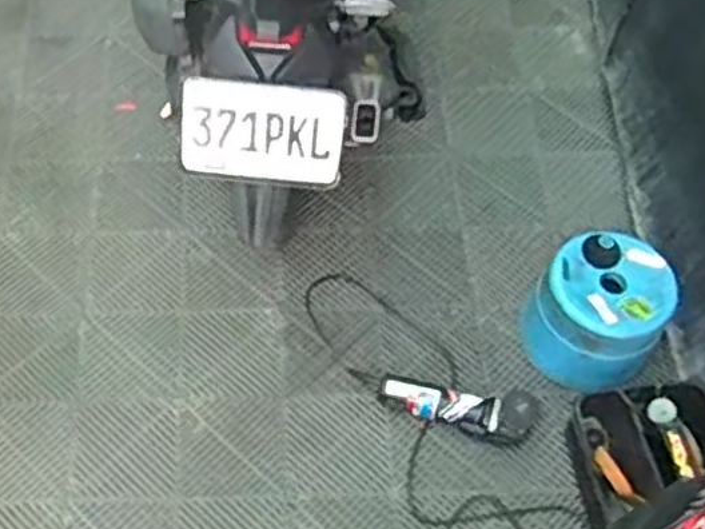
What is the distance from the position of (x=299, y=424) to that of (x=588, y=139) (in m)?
0.918

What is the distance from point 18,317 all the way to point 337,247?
66.2 cm

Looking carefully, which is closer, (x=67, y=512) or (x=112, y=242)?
(x=67, y=512)

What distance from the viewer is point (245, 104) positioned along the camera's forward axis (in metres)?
1.259

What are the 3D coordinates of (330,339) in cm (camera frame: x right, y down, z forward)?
(-4.5, 15.0, 169.9)

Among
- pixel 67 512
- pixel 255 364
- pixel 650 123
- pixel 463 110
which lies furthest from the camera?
pixel 463 110

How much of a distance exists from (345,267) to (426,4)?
0.866 meters

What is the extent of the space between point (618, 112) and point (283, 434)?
3.392 ft

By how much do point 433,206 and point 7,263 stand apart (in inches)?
35.63

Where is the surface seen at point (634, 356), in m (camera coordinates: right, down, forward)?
(0.512, 0.171, 1.618)

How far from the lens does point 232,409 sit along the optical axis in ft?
5.296

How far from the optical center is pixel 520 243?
6.271 feet

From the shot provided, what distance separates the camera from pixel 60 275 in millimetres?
1733

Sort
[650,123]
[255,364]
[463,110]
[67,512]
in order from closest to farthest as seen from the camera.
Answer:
[67,512], [255,364], [650,123], [463,110]

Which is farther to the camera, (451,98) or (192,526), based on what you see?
(451,98)

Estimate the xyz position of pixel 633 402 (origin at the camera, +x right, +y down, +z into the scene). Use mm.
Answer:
(504, 252, 1586)

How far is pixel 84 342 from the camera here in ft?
5.439

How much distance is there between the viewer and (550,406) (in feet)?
5.350

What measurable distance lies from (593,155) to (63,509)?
133.0cm

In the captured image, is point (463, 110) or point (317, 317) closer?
point (317, 317)

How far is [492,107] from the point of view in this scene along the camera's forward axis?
2078mm

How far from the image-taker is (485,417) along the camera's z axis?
1580 millimetres

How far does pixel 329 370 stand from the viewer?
1.660 m
